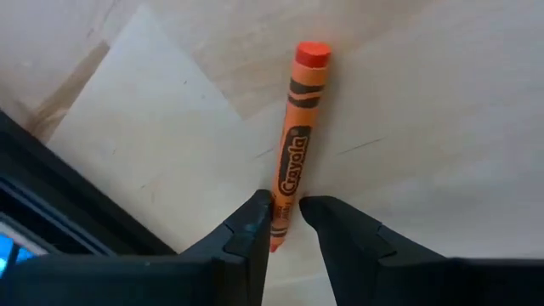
Who's farther from the camera here, the table at pixel [425, 101] or the point at [288, 260]? Return JSON.

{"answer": "point at [288, 260]"}

Looking at this photo, what's the depth of the point at [155, 110]? Answer in centimeters. Return JSON.

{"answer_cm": 8.4}

How far apart, point to point, are the point at [182, 19] and the point at [155, 110]? Answer in centimeters. Return JSON.

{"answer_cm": 3.0}

Distance to the point at [134, 229] exceeds distance to the point at [297, 154] by how much? Answer in centimeters. Return JSON.

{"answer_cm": 5.7}

Please compute the straight-line distance between the table at pixel [425, 101] and the point at [134, 229]. Answer in centimeters. Return JSON.

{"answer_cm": 13.0}

Work out which of the point at [78, 76] and the point at [182, 19] is closer to the camera. Return JSON.

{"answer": "point at [182, 19]"}

